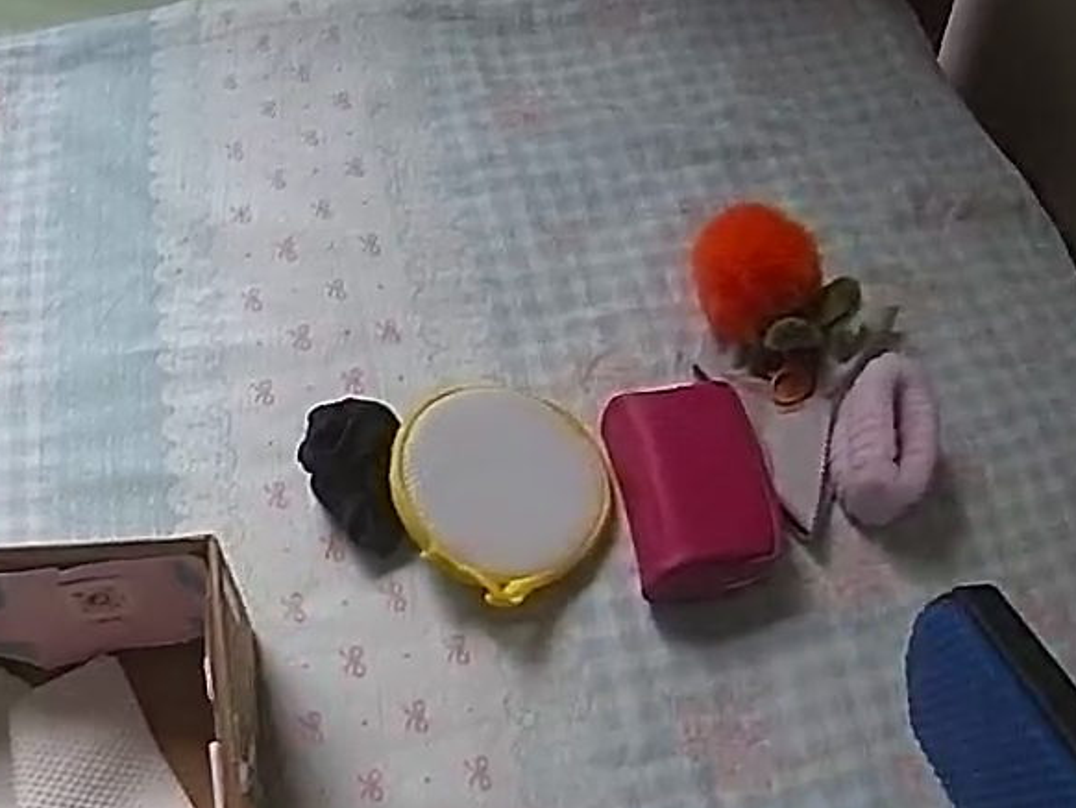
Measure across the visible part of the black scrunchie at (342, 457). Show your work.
True span ≈ 7.1 cm
Edge pixels: (346, 400), (356, 546)
Span in the image = sqrt((356 - 346)^2 + (546 - 400)^2) = 146 px
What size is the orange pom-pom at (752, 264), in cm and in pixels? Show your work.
True span ≈ 6.9 cm
Edge pixels: (699, 303), (804, 228)
Span in the image = sqrt((804 - 699)^2 + (303 - 228)^2) = 129 px
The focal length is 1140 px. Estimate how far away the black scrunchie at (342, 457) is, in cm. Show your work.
Distance = focal length * true span / span in the image = 1140 * 7.1 / 146 = 55.4 cm
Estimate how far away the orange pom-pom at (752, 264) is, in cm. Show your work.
Distance = focal length * true span / span in the image = 1140 * 6.9 / 129 = 61.0 cm
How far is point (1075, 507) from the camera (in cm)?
52.1
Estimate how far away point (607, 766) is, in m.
0.472
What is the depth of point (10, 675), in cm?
50.8
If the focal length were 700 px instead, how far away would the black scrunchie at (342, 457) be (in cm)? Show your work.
Distance = focal length * true span / span in the image = 700 * 7.1 / 146 = 34.0 cm
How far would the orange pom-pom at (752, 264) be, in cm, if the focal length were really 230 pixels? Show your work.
Distance = focal length * true span / span in the image = 230 * 6.9 / 129 = 12.3 cm
